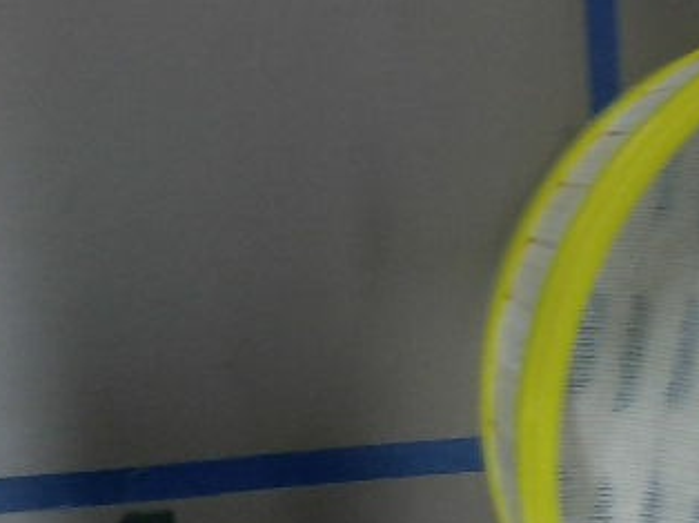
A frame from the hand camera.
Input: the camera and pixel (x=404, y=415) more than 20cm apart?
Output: yes
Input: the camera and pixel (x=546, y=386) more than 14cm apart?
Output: yes
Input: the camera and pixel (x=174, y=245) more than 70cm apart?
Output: no
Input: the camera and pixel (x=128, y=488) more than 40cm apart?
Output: no
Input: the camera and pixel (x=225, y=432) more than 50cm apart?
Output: no
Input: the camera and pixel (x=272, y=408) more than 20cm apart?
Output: yes
